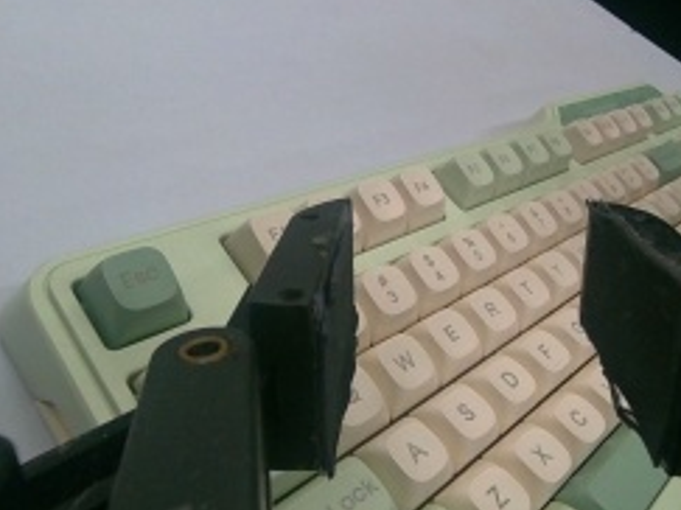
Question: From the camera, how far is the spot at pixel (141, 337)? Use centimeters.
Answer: About 14.0 centimeters from the camera.

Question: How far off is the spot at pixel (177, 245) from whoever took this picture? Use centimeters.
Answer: It's 16.0 centimeters away.

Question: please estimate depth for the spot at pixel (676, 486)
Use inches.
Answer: 6.2 inches, roughly.

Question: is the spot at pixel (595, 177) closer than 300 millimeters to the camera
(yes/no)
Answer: yes

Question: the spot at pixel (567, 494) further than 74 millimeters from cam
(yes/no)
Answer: yes

